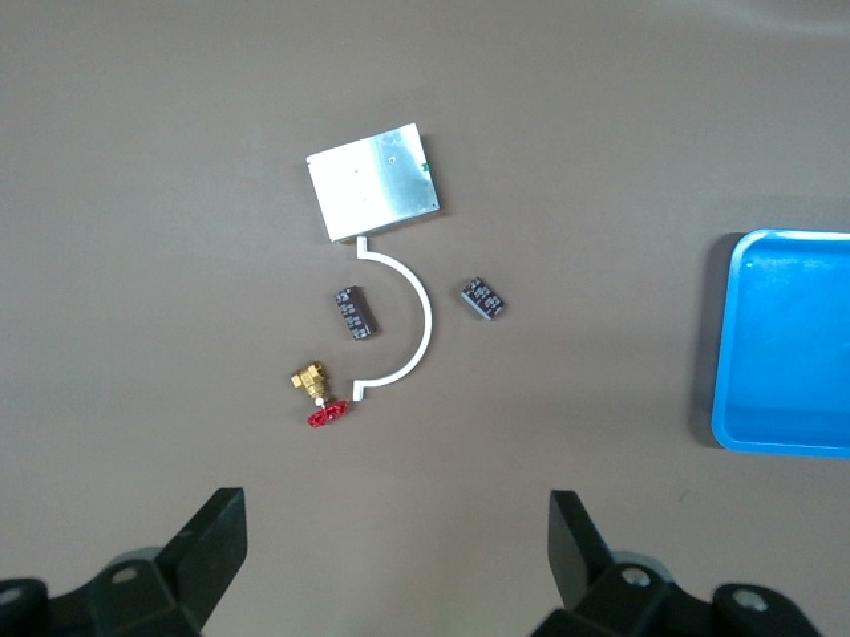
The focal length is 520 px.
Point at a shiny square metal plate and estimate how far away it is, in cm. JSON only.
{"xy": [373, 185], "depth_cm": 58.1}
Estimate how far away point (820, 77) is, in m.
0.586
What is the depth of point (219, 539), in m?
0.132
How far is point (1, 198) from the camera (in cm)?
63.5
